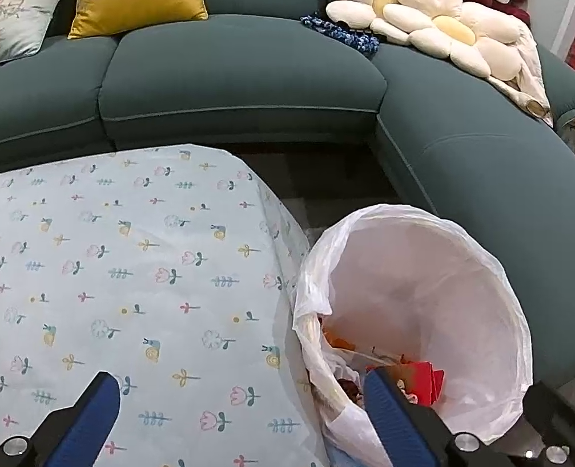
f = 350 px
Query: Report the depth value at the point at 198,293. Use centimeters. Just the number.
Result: 29.9
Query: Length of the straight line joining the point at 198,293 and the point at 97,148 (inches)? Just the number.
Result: 25.5
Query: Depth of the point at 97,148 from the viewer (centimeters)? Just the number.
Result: 75.3
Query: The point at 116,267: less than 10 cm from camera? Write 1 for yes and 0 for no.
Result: 0
